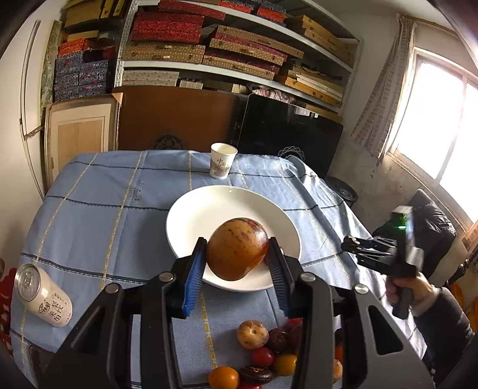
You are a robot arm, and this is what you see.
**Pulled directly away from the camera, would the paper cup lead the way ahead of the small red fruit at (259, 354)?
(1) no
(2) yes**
(2)

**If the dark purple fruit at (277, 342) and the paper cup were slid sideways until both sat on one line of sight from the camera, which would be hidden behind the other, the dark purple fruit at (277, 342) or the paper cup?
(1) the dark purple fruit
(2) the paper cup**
(2)

